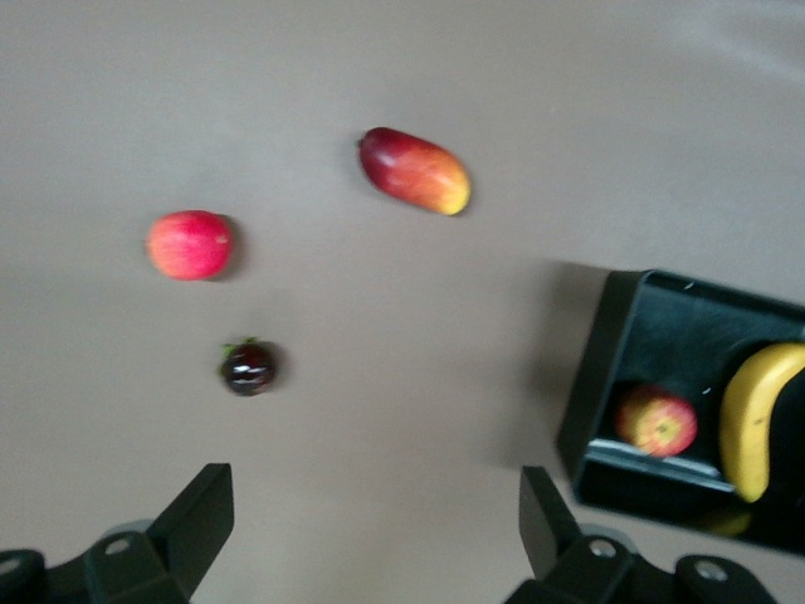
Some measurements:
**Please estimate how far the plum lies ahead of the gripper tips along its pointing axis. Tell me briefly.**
0.353 metres more.

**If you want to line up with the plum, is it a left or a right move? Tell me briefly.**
Easy: left.

